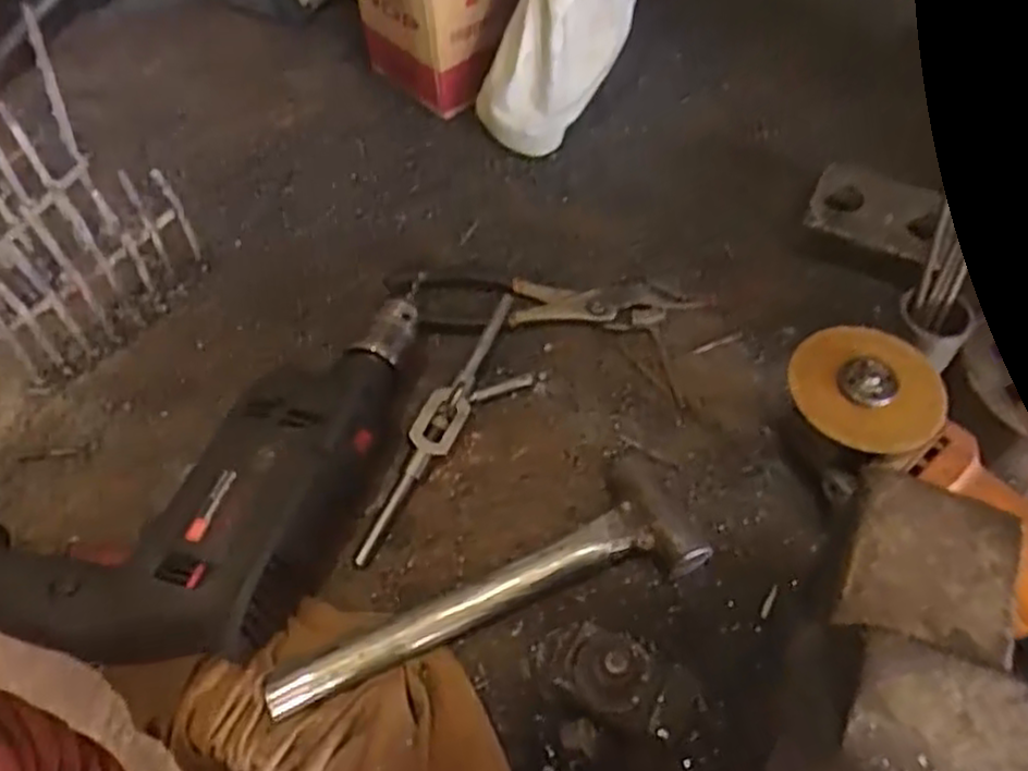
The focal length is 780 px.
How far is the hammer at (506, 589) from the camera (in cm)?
43.7
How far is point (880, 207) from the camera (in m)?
0.57
